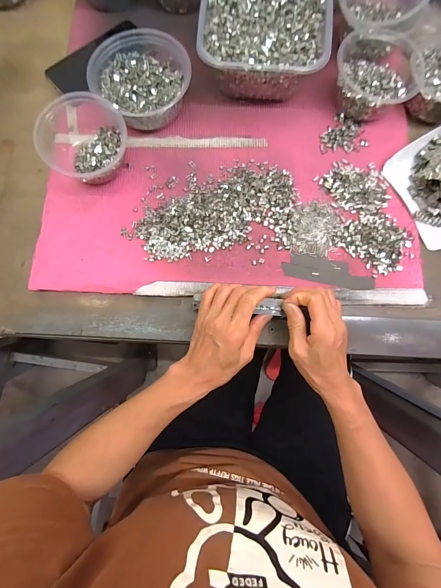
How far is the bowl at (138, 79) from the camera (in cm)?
42.7
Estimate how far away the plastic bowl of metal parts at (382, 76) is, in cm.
42.5
